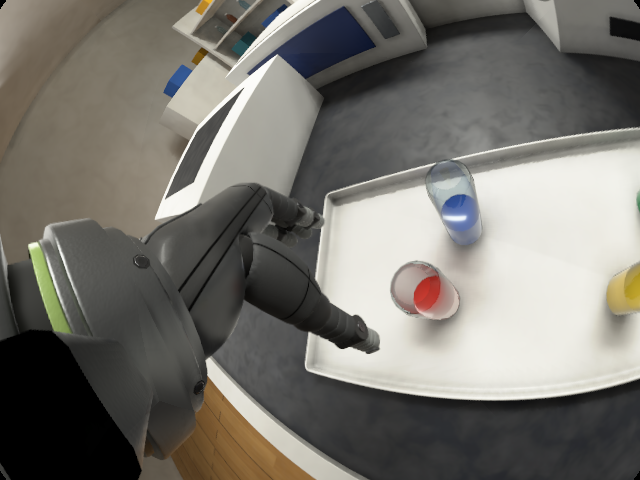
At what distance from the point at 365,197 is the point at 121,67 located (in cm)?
405.8

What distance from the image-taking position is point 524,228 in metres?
0.195

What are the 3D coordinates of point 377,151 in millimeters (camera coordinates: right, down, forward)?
(99, -152, 382)

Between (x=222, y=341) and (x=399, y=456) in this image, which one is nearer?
(x=222, y=341)

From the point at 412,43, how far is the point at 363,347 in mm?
600

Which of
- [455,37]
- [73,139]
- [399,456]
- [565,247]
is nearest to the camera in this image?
[565,247]

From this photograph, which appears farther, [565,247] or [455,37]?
[455,37]

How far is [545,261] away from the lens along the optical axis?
17.0cm

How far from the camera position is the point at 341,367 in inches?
11.37

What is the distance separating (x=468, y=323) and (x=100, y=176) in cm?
359.0

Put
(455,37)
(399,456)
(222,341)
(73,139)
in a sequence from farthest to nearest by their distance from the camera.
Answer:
(73,139)
(455,37)
(399,456)
(222,341)

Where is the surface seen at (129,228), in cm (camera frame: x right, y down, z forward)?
(-249.1, -15.0, 241.3)

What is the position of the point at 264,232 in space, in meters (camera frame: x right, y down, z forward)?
(-0.039, -0.005, 0.166)

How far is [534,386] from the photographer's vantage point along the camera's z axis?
134 millimetres

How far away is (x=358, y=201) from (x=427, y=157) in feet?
0.421

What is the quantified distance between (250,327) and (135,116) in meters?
3.537

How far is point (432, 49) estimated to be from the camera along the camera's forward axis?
371 millimetres

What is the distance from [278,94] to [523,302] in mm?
569

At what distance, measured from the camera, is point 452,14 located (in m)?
0.328

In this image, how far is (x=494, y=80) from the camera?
0.853 ft

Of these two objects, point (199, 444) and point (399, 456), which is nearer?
point (399, 456)

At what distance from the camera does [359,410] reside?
25.2 centimetres

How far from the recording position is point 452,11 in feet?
1.050
